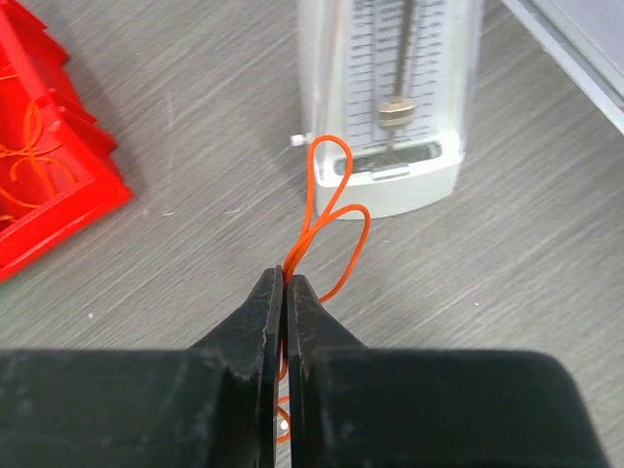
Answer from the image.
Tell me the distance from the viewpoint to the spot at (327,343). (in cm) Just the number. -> 8.6
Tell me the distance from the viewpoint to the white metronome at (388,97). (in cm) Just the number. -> 17.1
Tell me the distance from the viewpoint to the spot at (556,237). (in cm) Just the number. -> 27.7
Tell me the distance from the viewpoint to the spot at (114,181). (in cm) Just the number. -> 27.3
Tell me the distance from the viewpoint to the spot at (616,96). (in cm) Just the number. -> 28.5
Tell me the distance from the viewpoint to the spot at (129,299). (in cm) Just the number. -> 30.3
